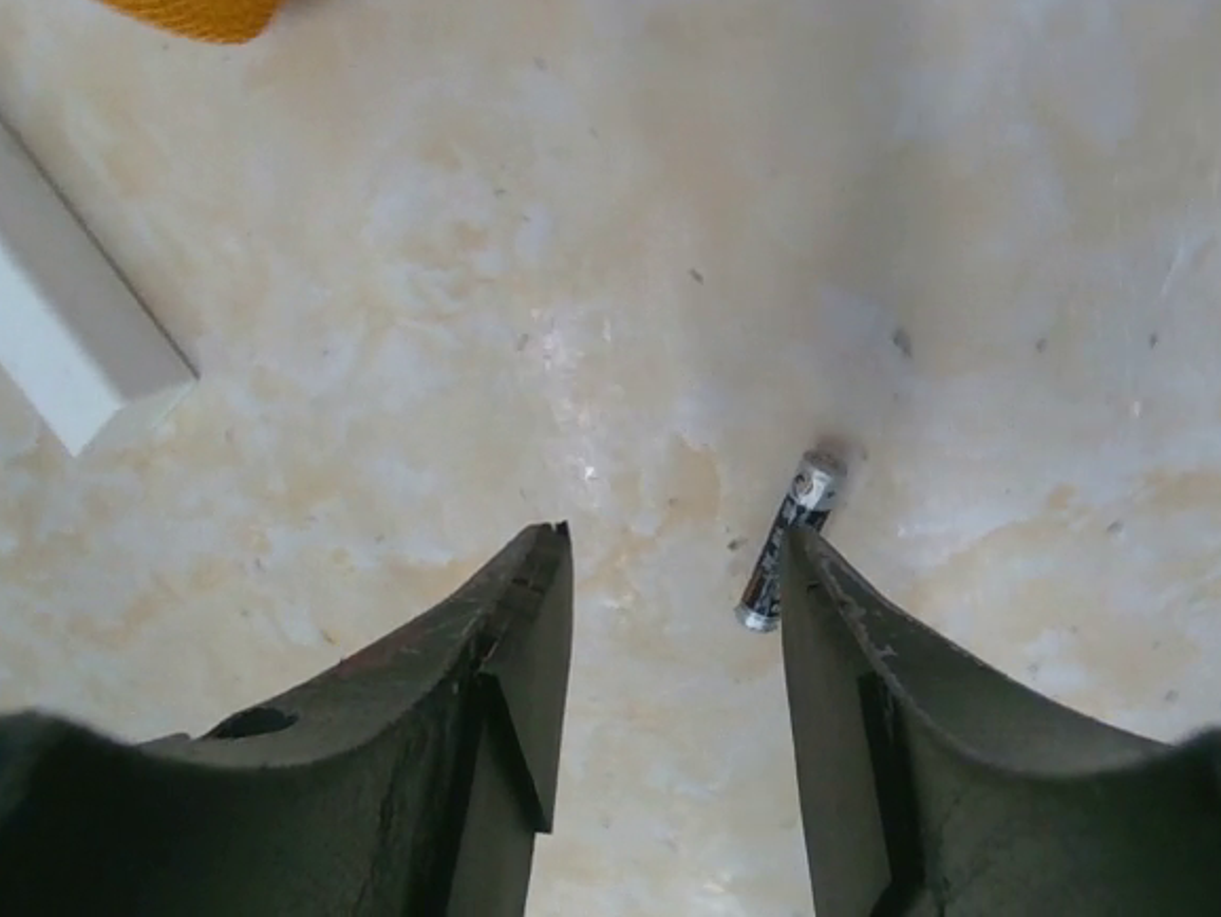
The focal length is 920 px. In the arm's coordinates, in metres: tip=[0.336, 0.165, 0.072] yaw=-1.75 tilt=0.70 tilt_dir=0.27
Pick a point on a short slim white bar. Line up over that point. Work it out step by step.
Short slim white bar: at (13, 260)
Where the gripper would land: (760, 453)
Gap right in the image ≈ -0.183 m
Gap up in the image ≈ 0.037 m
Image right, in the arm's axes = (cos(yaw), sin(yaw)) = (cos(-1.75), sin(-1.75)) = (-0.178, -0.984)
Image up, in the arm's axes = (-sin(yaw), cos(yaw)) = (0.984, -0.178)
Move = gap right × image right + gap up × image up = -0.183 × (-0.178, -0.984) + 0.037 × (0.984, -0.178) = (0.069, 0.173) m
New position = tip + move = (0.336, 0.165) + (0.069, 0.173) = (0.405, 0.338) m
Distance to move = √(0.069² + 0.173²) = 0.186 m
Already lined up (within 0.02 m)? 0.186 ≥ 0.02, so no
